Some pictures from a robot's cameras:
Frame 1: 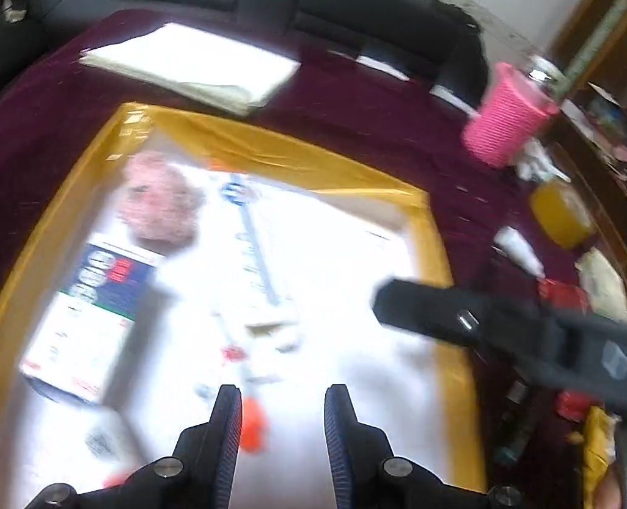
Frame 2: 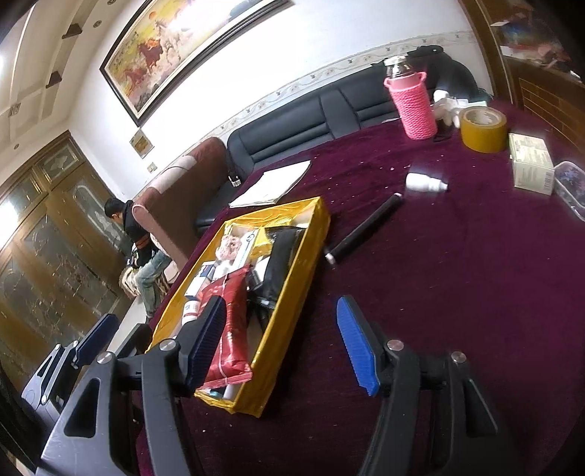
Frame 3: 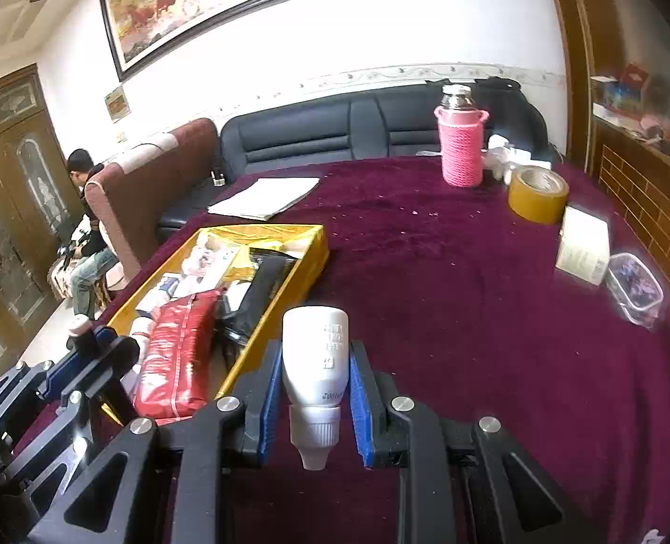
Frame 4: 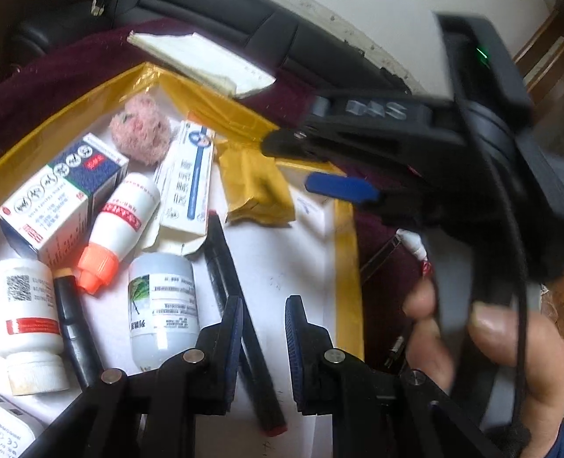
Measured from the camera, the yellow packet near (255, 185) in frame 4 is 189 mm away.
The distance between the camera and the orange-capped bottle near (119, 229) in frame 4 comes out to 116 mm.
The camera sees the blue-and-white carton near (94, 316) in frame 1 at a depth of 127 mm.
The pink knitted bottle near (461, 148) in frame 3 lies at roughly 423 mm from the camera.
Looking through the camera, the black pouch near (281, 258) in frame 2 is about 281 mm away.
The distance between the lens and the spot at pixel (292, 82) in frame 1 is 398 mm.
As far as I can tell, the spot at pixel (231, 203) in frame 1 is 219 mm from the camera.
